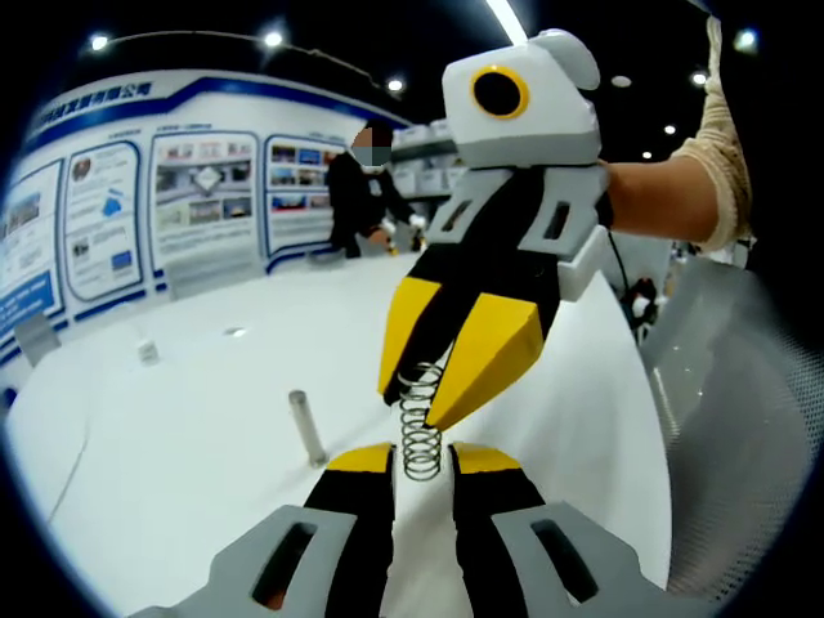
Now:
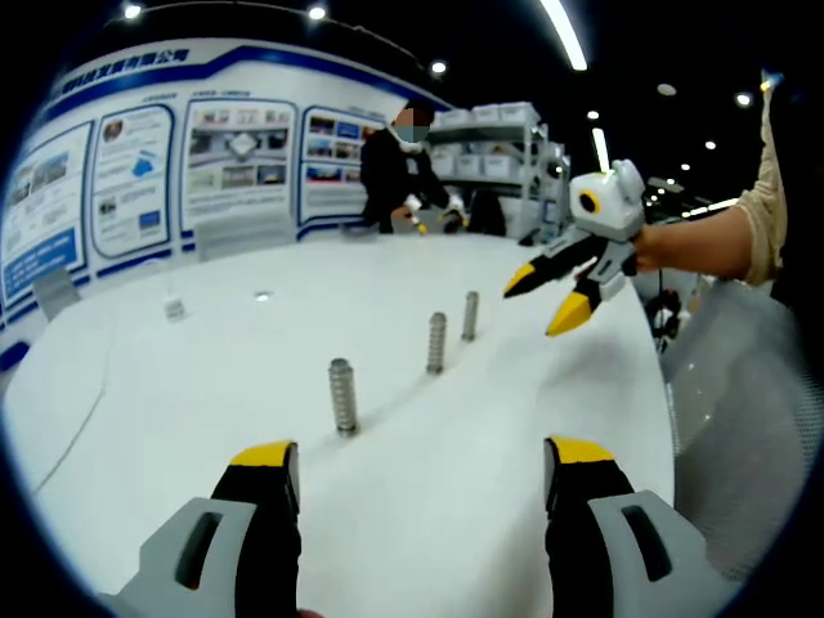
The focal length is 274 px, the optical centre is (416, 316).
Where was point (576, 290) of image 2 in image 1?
moved
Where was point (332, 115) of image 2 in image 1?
[293, 142]
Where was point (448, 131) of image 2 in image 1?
[408, 149]
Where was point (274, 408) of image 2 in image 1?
[246, 444]
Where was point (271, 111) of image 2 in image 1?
[232, 143]
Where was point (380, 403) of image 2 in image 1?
[347, 431]
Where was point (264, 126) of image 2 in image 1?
[227, 159]
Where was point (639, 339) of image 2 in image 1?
[616, 334]
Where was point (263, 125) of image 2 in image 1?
[226, 158]
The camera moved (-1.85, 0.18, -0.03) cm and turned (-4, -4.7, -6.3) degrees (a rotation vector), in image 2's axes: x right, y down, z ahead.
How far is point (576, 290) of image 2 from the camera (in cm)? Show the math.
In image 1: it moved, so can't triangulate
Depth ≈ 22.6 cm
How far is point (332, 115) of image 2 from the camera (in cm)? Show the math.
In image 1: (293, 142)
Lens distortion: too large to triangulate
Depth ≈ 195.2 cm
